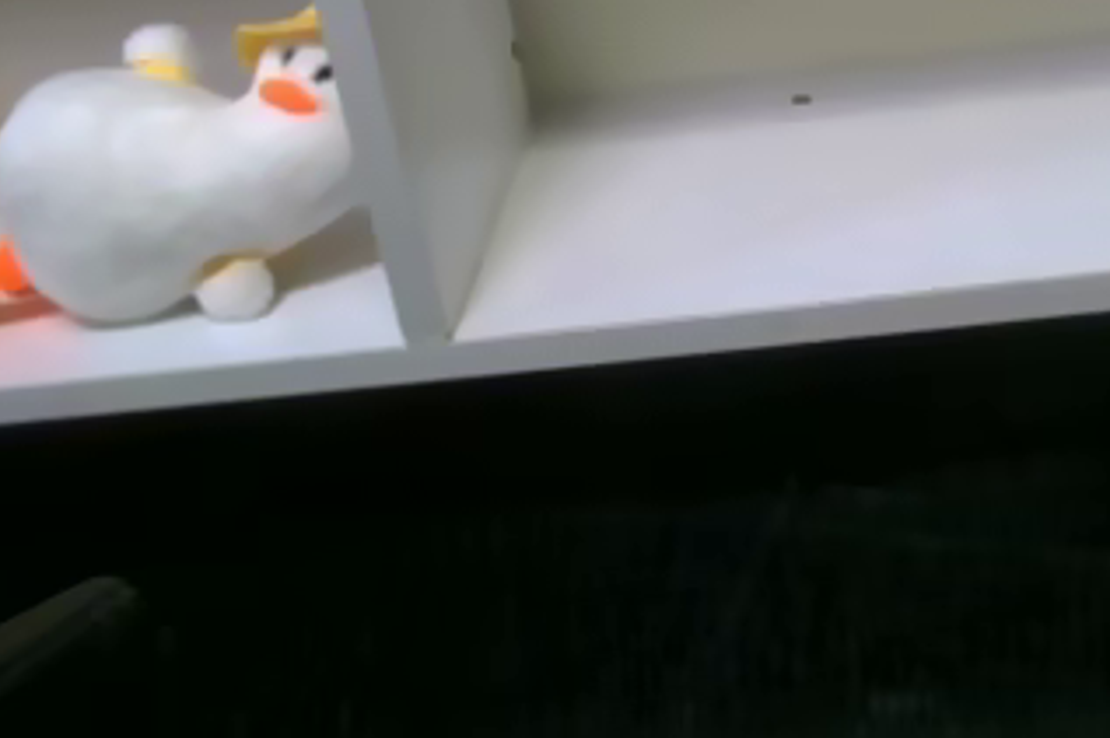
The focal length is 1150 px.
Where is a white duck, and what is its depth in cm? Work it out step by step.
Position in the image: (166, 183)
Edge pixels: (82, 72), (107, 319)
Apparent span = sqrt((107 - 82)^2 + (319 - 72)^2) = 248 px
Real span ≈ 7.5 cm
Distance from the camera = focal length * real span / apparent span = 1150 * 7.5 / 248 = 34.8 cm
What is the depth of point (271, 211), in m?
0.341
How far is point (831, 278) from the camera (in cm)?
33.1
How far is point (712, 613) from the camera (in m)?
0.336
